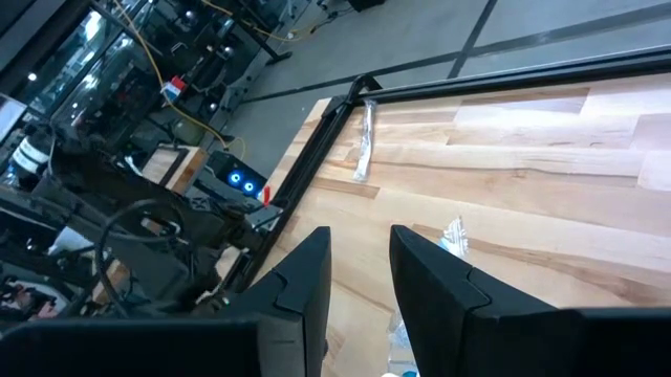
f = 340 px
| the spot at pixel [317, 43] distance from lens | 405 cm |
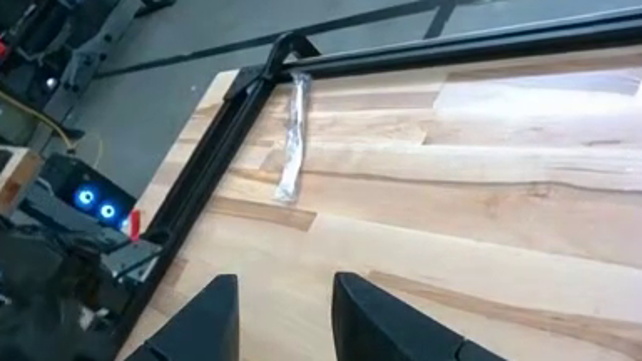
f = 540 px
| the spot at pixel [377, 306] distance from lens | 9 cm |
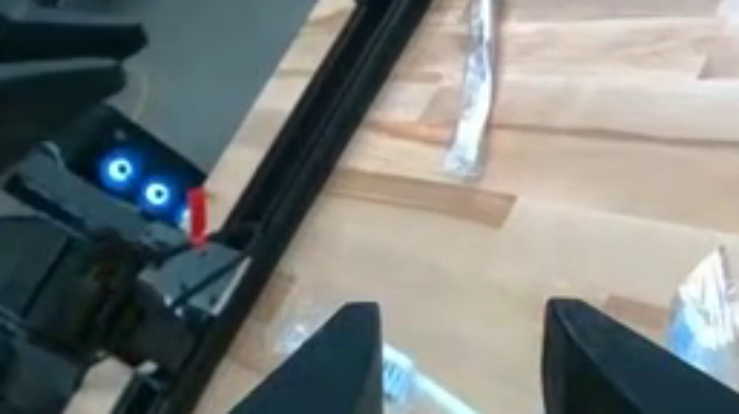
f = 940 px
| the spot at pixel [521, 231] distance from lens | 54 cm |
